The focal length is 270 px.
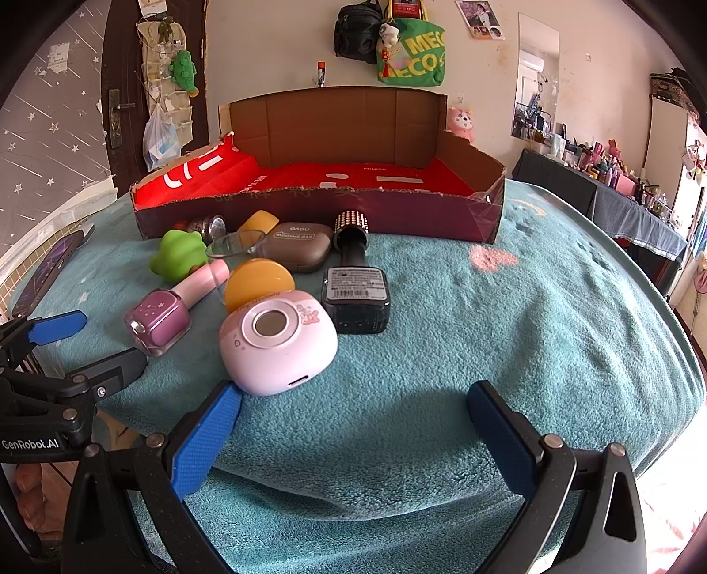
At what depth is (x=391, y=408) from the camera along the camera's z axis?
10.5 cm

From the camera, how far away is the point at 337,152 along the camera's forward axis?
1.287 feet

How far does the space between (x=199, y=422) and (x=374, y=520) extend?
103 millimetres

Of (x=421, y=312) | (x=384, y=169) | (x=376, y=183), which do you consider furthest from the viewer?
(x=384, y=169)

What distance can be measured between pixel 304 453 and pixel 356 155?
0.430 m

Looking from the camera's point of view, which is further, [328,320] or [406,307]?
[406,307]

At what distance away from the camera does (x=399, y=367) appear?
12.0 centimetres

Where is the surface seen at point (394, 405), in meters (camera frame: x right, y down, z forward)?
(0.017, 0.041, 0.105)

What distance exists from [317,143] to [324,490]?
0.453 metres

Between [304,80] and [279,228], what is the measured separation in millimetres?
1396

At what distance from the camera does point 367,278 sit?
140 millimetres

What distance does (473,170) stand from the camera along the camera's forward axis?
0.232 meters

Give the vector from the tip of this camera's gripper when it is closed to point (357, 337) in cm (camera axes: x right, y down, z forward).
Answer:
(0.1, -2.1, 0.6)

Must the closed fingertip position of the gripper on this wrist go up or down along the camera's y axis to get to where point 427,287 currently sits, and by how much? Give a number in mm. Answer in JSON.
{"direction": "up", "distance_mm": 48}

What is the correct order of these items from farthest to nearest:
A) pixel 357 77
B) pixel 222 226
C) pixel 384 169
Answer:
pixel 357 77 → pixel 384 169 → pixel 222 226

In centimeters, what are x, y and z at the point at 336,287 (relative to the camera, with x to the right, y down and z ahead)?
(-0.9, -0.9, 13.3)

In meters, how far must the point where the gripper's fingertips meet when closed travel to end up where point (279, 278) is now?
0.063

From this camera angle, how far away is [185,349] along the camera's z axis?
0.401 ft

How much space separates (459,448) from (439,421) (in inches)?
0.58

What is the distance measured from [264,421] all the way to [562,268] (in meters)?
0.258

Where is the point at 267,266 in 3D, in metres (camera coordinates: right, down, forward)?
(-0.043, -0.020, 0.127)

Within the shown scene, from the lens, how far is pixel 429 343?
131 millimetres

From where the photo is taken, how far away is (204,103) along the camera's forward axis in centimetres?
103.2

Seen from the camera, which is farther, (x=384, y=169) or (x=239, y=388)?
(x=384, y=169)

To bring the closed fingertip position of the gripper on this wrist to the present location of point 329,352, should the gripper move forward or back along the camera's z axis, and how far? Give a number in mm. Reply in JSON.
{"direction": "back", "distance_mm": 18}

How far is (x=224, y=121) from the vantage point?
0.336 metres

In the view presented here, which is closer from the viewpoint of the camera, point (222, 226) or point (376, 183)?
point (222, 226)
